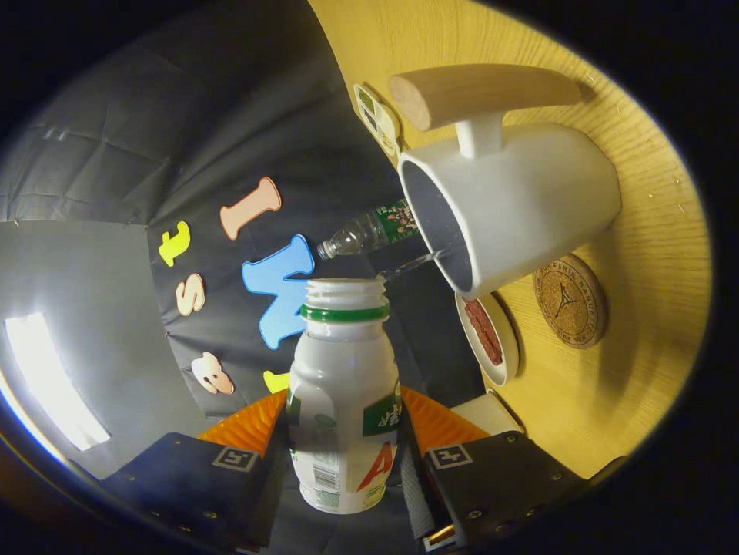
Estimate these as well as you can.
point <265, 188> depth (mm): 791
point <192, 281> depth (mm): 870
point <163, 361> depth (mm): 982
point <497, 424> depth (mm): 292
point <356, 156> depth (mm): 734
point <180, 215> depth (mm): 858
